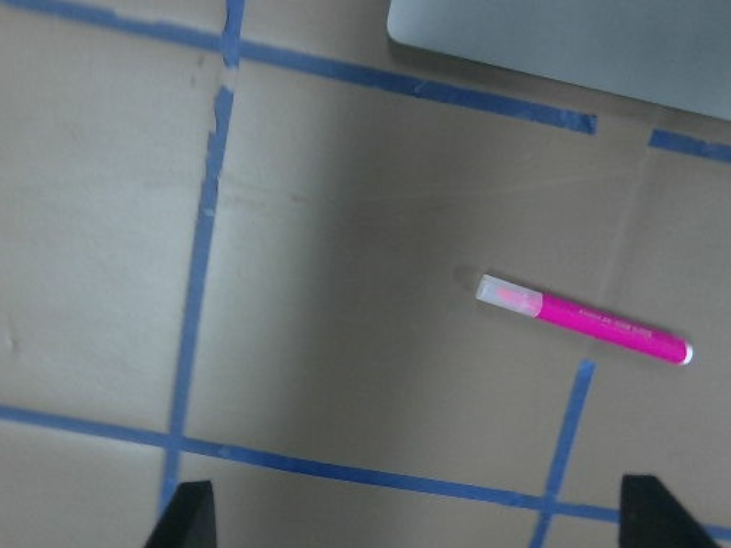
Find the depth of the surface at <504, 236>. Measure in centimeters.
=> about 38.8cm
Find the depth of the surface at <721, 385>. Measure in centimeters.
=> about 41.6cm
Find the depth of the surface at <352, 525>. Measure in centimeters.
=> about 44.0cm
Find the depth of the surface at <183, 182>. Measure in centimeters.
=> about 37.7cm
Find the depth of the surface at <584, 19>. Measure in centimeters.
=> about 34.7cm
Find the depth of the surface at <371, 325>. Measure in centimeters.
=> about 40.2cm
